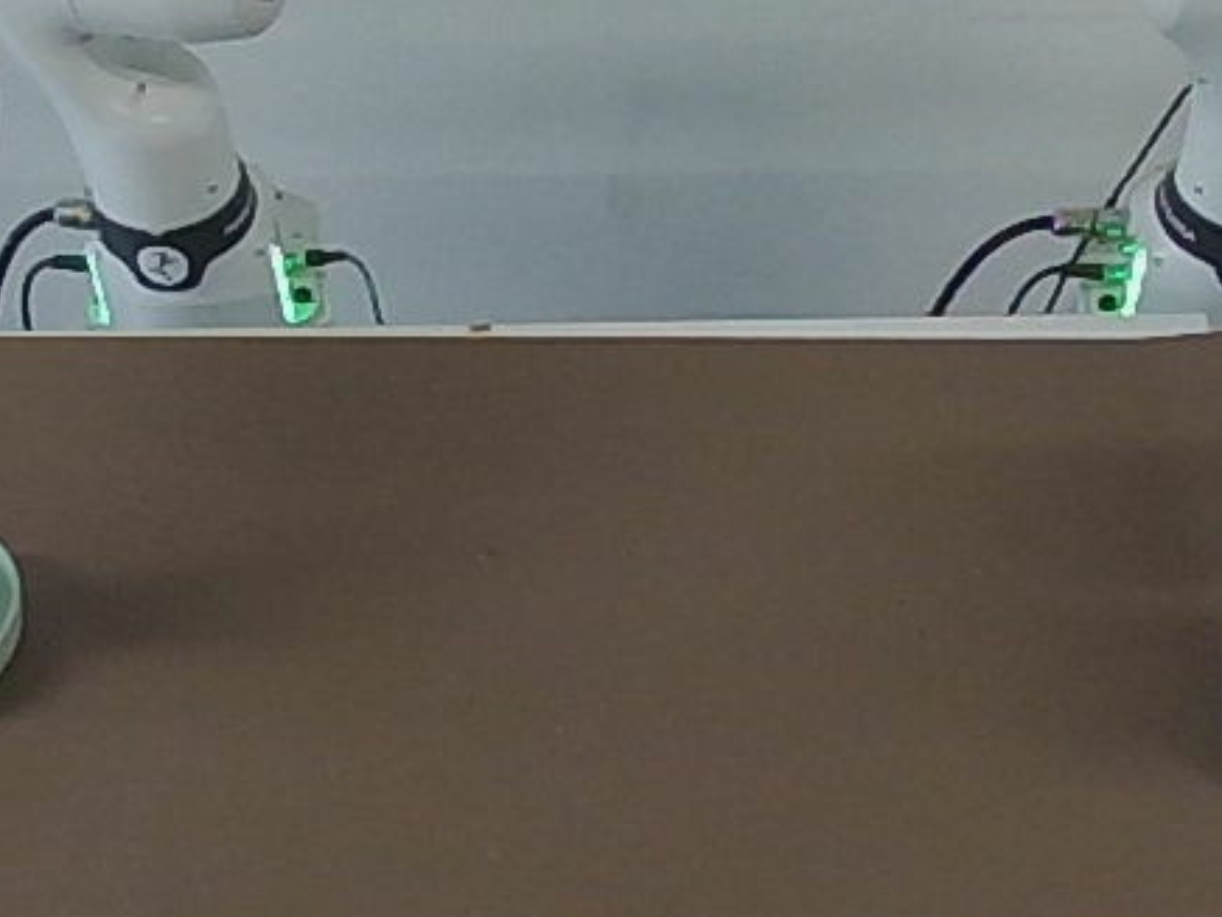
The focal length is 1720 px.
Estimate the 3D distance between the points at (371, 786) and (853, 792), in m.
0.287
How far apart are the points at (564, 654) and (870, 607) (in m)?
0.199
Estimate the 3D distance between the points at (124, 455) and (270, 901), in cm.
37.0
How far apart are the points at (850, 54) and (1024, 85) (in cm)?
19.7
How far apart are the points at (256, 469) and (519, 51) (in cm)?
78.6
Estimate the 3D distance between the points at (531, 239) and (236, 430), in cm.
83.8
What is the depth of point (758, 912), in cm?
98.1
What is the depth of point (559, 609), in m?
1.104
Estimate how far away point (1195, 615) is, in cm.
110.9
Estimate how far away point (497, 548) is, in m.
1.135
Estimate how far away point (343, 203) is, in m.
1.918
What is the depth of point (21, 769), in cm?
102.3
